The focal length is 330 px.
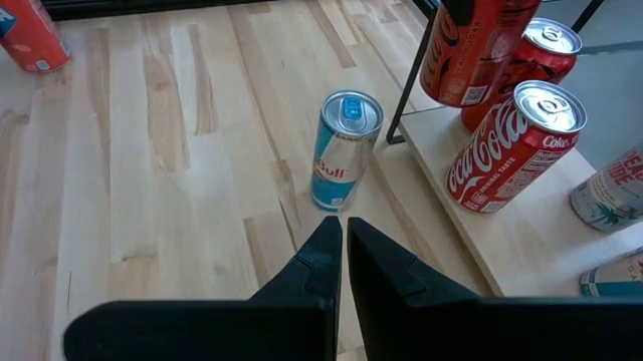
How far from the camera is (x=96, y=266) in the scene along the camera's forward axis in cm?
31.1

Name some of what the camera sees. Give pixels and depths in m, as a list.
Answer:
- shelf [502,250]: 0.310 m

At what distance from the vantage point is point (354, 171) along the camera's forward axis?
0.30 m

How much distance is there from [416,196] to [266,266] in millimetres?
191

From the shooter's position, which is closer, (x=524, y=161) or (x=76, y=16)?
(x=524, y=161)

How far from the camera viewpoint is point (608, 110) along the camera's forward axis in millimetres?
1814

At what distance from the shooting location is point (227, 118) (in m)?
0.43

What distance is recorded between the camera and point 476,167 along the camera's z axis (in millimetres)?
287

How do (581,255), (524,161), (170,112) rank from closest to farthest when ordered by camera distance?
(524,161), (581,255), (170,112)

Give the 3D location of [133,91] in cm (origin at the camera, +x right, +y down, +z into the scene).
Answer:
(-25.1, -11.6, 43.7)

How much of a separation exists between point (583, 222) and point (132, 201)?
47.7 centimetres

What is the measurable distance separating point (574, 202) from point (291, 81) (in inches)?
14.77

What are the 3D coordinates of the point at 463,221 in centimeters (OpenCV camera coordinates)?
(14.4, 4.4, 32.3)

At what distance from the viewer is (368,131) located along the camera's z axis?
26.0 cm

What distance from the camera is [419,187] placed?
395 millimetres

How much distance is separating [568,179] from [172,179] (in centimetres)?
44.8

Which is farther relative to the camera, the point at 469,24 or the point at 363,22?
the point at 363,22

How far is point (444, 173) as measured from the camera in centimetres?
35.2
